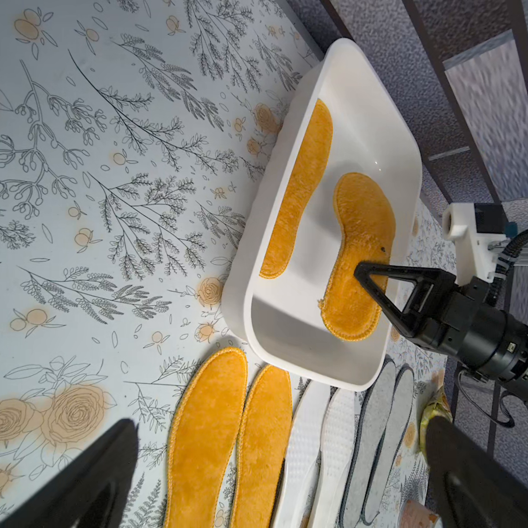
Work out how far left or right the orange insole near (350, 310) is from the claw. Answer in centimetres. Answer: right by 8.0 centimetres
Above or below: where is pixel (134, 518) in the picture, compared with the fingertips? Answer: below
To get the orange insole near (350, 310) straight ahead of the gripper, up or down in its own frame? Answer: down
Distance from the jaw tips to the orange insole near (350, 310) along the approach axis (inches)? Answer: 8.0 inches
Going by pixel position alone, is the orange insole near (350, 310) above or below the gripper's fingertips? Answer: above
